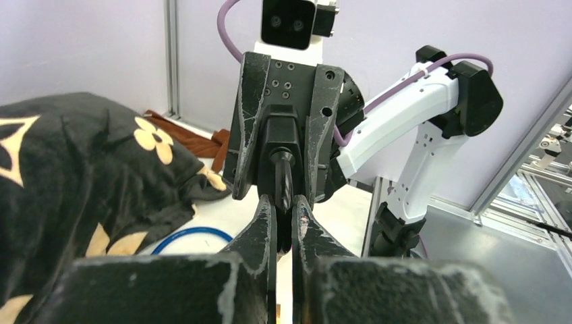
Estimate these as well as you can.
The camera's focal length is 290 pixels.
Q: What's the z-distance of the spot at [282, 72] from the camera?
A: 21.6 cm
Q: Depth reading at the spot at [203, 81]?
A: 93.2 cm
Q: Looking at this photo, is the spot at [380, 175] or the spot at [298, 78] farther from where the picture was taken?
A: the spot at [380, 175]
